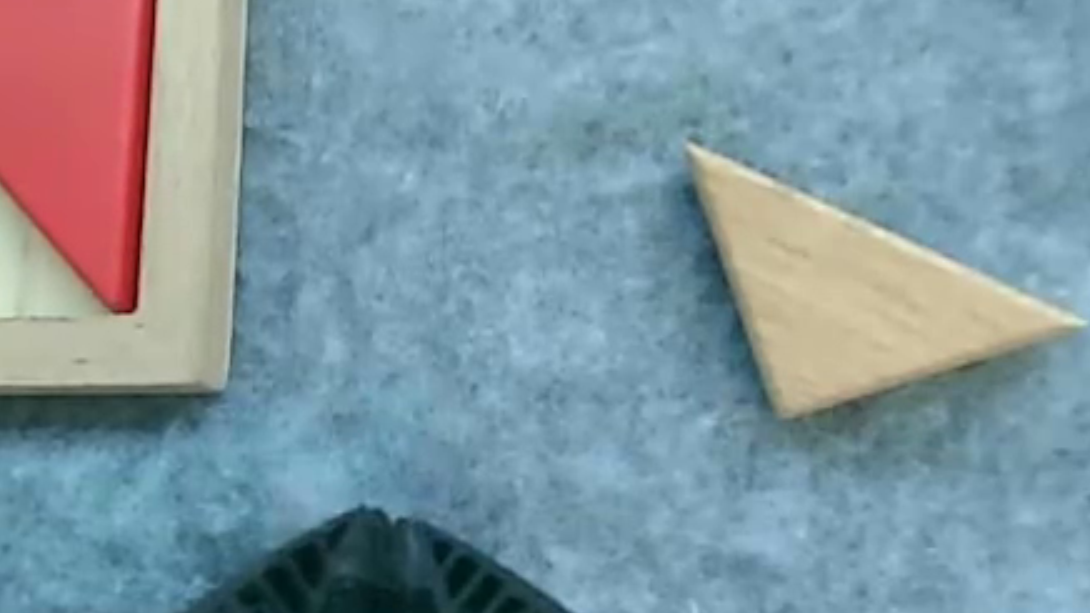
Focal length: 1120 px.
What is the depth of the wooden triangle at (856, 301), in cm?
12.3
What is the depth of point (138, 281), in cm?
14.6
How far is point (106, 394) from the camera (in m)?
0.149
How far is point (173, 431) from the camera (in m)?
0.146
